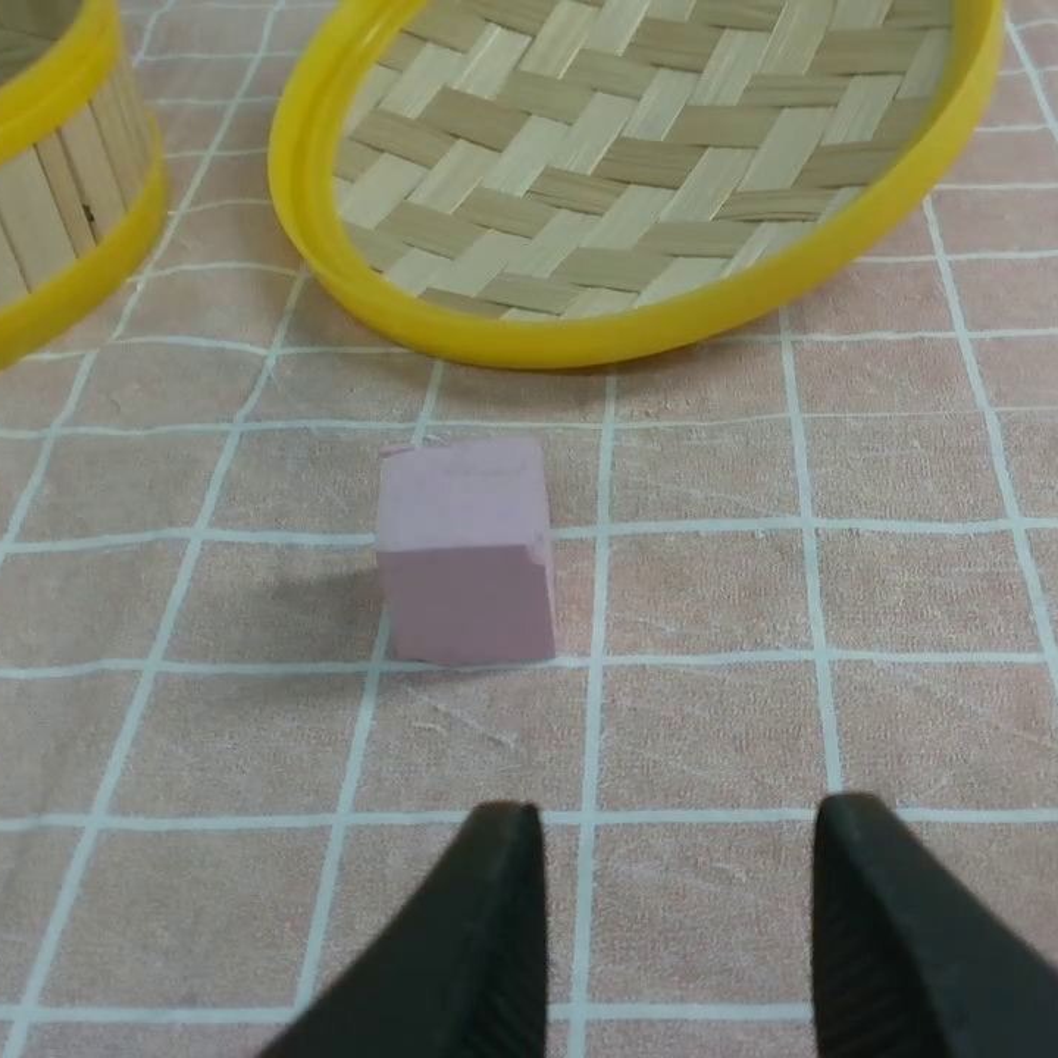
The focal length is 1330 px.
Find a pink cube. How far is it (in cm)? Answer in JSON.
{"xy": [463, 512], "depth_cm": 26.8}
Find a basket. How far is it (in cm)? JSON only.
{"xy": [581, 174], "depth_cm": 41.3}
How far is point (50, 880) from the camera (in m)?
0.250
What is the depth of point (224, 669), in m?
0.287
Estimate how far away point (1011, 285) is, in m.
0.382
